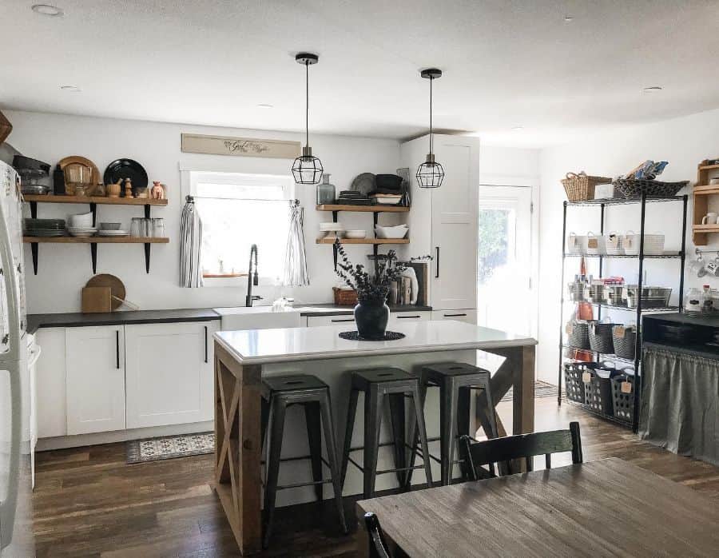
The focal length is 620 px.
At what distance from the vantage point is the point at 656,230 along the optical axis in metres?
5.13

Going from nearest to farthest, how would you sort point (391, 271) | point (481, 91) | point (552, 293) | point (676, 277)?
point (391, 271)
point (481, 91)
point (676, 277)
point (552, 293)

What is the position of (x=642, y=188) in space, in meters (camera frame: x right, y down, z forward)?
(2.12, -0.68, 4.68)

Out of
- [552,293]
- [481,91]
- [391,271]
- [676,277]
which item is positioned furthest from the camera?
[552,293]

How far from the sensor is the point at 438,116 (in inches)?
191

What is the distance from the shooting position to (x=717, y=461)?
403cm

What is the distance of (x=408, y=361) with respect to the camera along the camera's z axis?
11.4ft

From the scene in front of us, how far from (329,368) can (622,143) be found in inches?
143

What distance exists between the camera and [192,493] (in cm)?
356

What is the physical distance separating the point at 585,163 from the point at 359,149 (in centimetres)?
214

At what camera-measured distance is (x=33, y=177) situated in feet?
15.0

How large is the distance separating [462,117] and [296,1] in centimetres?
256

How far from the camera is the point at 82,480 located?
3768mm

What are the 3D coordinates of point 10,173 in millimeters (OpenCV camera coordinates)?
(-1535, -466, 2748)

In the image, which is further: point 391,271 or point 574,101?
point 574,101

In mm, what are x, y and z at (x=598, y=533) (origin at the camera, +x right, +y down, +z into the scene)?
(570, 607, 1488)

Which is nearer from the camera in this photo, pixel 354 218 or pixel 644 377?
pixel 644 377

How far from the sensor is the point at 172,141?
5.11 metres

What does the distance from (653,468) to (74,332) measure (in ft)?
12.8

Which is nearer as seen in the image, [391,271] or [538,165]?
[391,271]

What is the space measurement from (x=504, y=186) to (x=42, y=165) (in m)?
4.19

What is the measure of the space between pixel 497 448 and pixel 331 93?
9.37ft

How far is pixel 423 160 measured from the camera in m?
5.43
